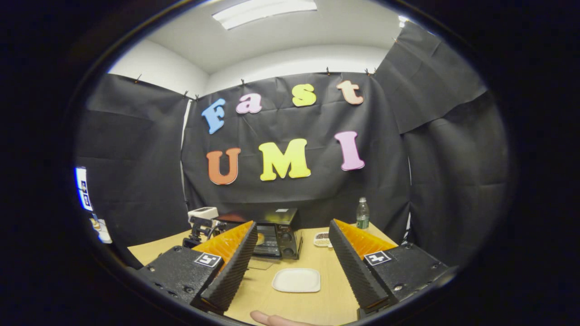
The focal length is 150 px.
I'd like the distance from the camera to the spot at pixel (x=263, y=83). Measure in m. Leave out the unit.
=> 1.103
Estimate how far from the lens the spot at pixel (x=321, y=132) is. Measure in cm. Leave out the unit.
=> 97.6
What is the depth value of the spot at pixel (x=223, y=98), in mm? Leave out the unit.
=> 1132
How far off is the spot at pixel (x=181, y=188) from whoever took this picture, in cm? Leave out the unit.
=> 102.0
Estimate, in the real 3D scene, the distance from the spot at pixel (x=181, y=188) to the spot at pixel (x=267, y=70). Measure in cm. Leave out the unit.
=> 168.9
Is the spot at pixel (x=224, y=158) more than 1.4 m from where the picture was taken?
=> No.
